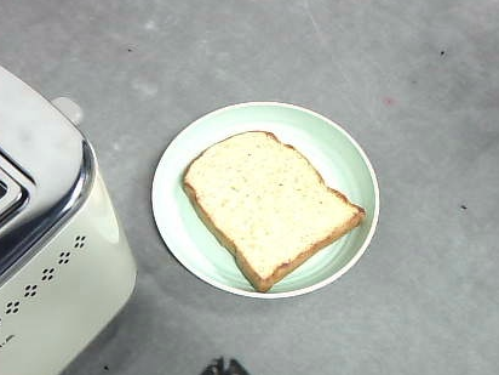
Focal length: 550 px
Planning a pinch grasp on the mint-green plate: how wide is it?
201 millimeters
